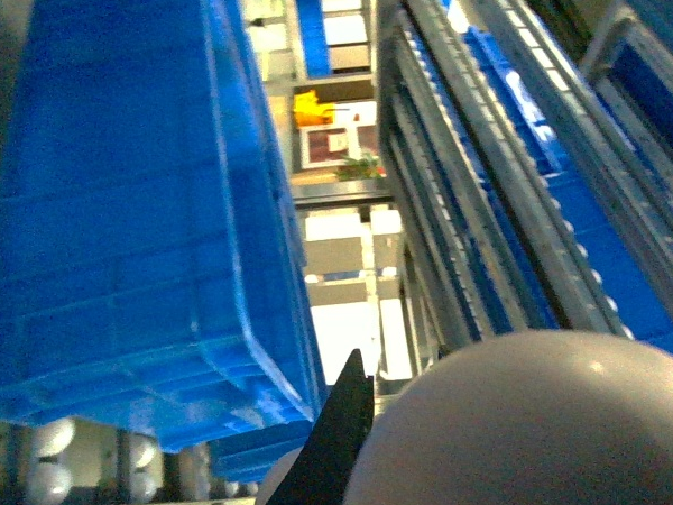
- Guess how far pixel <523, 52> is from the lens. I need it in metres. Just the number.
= 0.509
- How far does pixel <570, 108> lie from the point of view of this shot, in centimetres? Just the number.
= 45.5
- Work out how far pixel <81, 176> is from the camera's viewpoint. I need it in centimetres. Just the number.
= 31.6
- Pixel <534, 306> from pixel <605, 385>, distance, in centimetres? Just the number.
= 67.5
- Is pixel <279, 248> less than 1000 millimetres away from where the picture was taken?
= Yes
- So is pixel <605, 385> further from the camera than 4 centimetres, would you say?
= Yes
